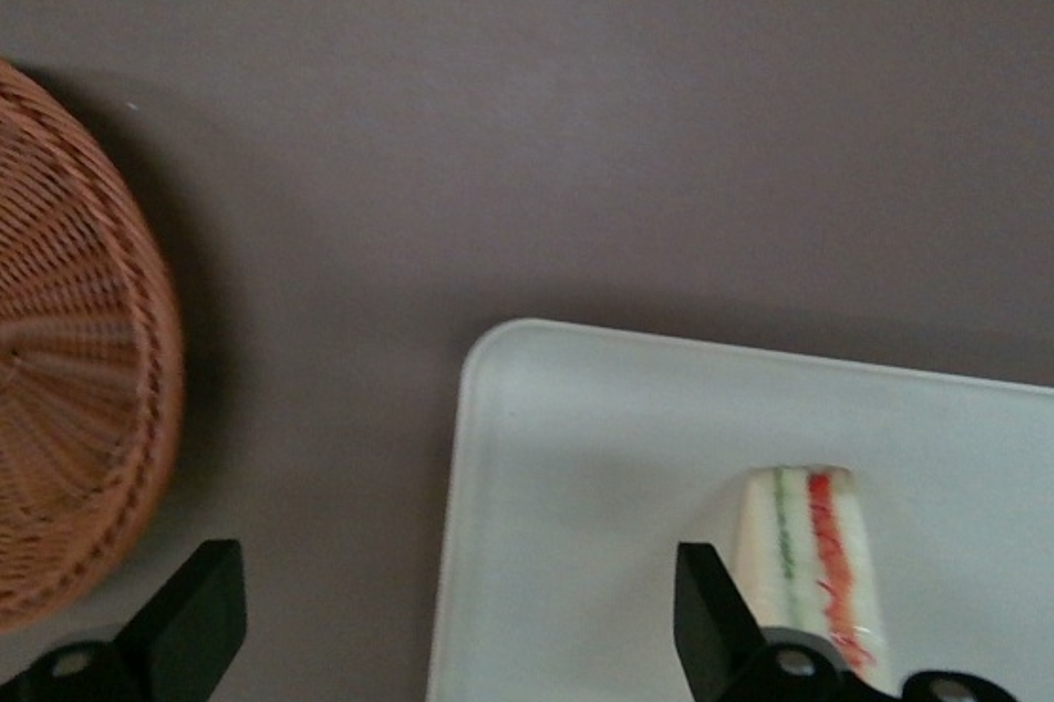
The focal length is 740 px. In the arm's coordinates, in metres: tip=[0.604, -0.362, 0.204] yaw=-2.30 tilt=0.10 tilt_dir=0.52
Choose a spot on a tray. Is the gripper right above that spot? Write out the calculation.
Tray: pixel (610, 447)
Spot straight below the gripper: (531, 367)
Gap right in the picture ≈ 0.039 m
Gap up in the picture ≈ -0.041 m
Picture right, in the arm's axes = (cos(yaw), sin(yaw)) = (cos(-2.30), sin(-2.30)) = (-0.666, -0.746)
Picture up, in the arm's axes = (-sin(yaw), cos(yaw)) = (0.746, -0.666)
Move = gap right × picture right + gap up × picture up = 0.039 × (-0.666, -0.746) + (-0.041) × (0.746, -0.666) = (-0.057, -0.002) m
New position = tip + move = (0.604, -0.362) + (-0.057, -0.002) = (0.547, -0.364) m
Length of the move = √((-0.057)² + (-0.002)²) = 0.057 m
Lined up (within 0.02 m)? 0.057 ≥ 0.02, so no
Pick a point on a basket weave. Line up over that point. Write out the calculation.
Basket weave: pixel (46, 343)
Spot straight below the gripper: (531, 367)
Gap right in the picture ≈ -0.247 m
Gap up in the picture ≈ 0.012 m
Picture right, in the arm's axes = (cos(yaw), sin(yaw)) = (cos(-2.30), sin(-2.30)) = (-0.666, -0.746)
Picture up, in the arm's axes = (-sin(yaw), cos(yaw)) = (0.746, -0.666)
Move = gap right × picture right + gap up × picture up = -0.247 × (-0.666, -0.746) + 0.012 × (0.746, -0.666) = (0.173, 0.176) m
New position = tip + move = (0.604, -0.362) + (0.173, 0.176) = (0.777, -0.186) m
Length of the move = √(0.173² + 0.176²) = 0.247 m
Lined up already (within 0.02 m)? 0.247 ≥ 0.02, so no
